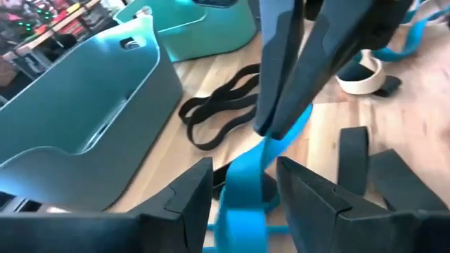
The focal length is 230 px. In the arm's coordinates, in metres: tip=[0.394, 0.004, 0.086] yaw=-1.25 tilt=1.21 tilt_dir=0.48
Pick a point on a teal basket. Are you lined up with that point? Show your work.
Teal basket: at (83, 120)
Going straight down, the gripper lands at: (290, 241)
Error right in the picture: about -0.299 m
Error up in the picture: about 0.225 m
Picture right, in the arm's axes = (cos(yaw), sin(yaw)) = (cos(-1.25), sin(-1.25)) = (0.315, -0.949)
Picture up, in the arm's axes = (-sin(yaw), cos(yaw)) = (0.949, 0.315)
Move = error right * picture right + error up * picture up = -0.299 * (0.315, -0.949) + 0.225 * (0.949, 0.315) = (0.119, 0.355) m
Goal = tip + move = (0.394, 0.004) + (0.119, 0.355) = (0.513, 0.359) m
Distance to move = sqrt(0.119^2 + 0.355^2) = 0.374 m
Lined up (within 0.02 m)? 0.374 >= 0.02, so no
